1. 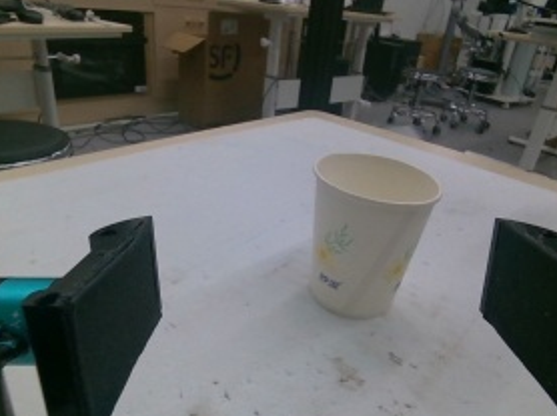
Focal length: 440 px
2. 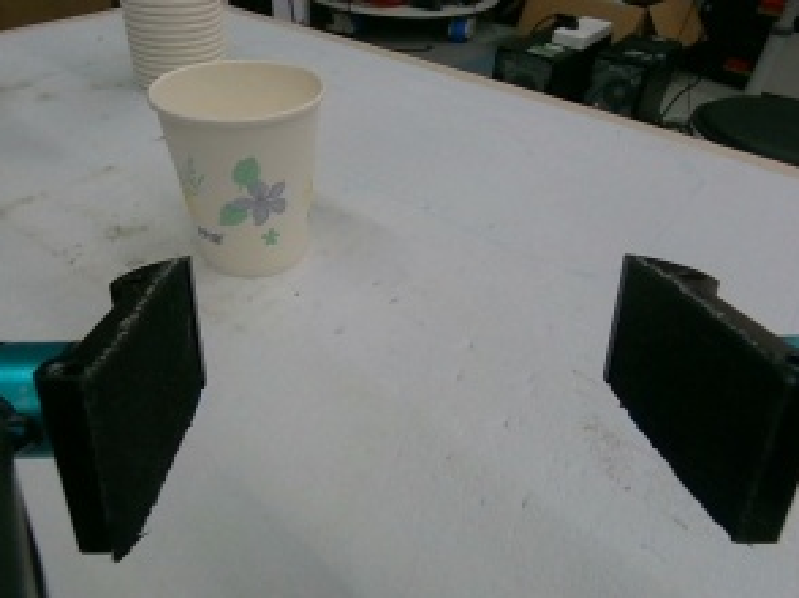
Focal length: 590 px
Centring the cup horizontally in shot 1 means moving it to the left.
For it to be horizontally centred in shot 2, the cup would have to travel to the right.
